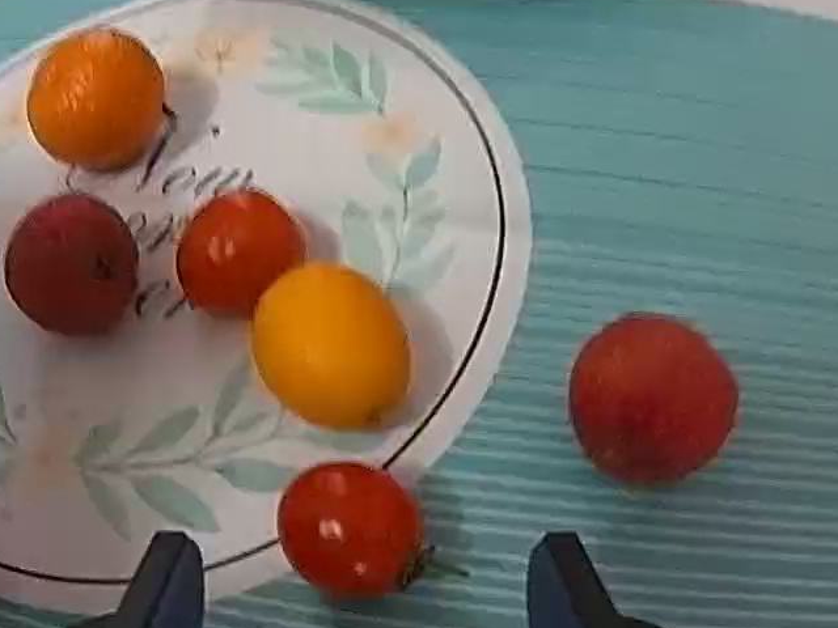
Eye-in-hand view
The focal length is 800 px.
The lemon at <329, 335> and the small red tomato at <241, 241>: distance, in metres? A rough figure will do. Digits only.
0.04

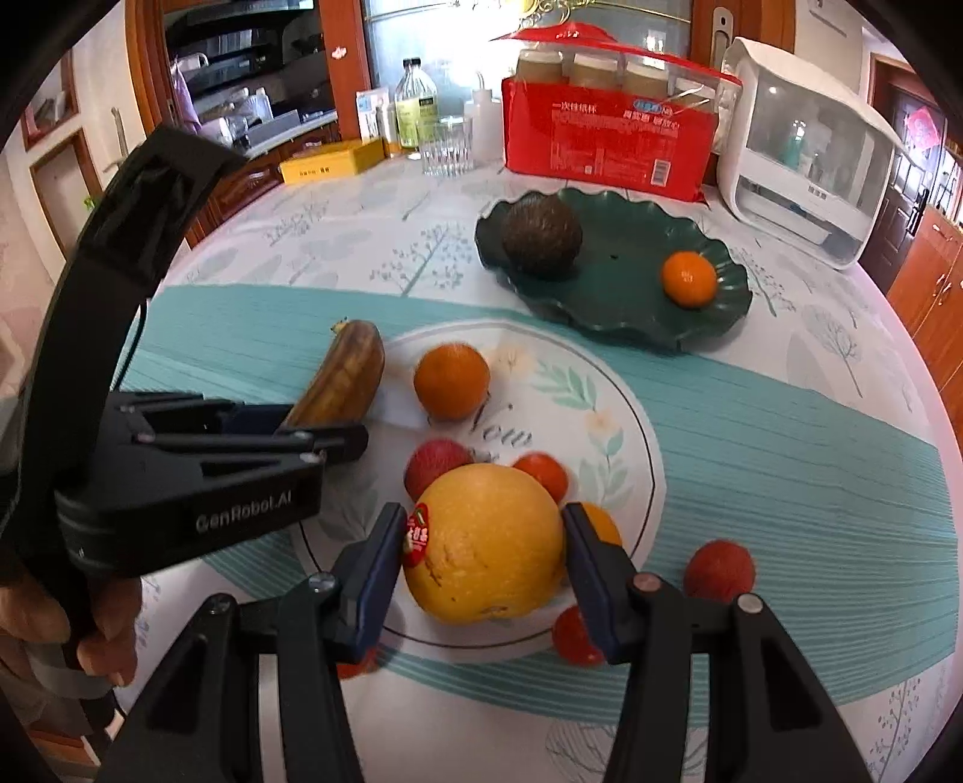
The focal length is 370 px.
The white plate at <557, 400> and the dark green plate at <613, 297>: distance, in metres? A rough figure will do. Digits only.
0.11

